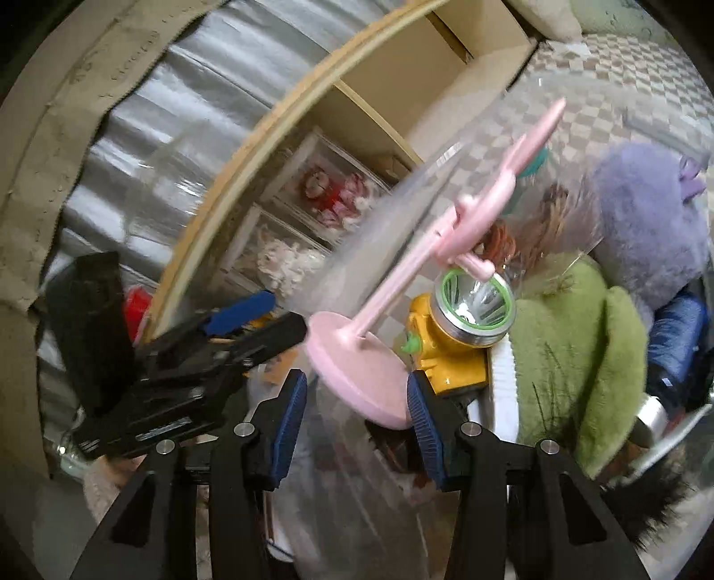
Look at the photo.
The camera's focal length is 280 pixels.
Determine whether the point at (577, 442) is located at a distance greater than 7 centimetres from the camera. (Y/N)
Y

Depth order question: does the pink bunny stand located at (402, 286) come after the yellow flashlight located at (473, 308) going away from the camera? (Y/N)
Y

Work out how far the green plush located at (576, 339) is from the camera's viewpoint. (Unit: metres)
around 0.113 metres

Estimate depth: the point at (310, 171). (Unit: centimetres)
around 47.8 centimetres

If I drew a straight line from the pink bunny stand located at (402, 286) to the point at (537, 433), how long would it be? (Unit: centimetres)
around 12.1 centimetres

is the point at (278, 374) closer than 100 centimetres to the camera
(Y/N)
Y

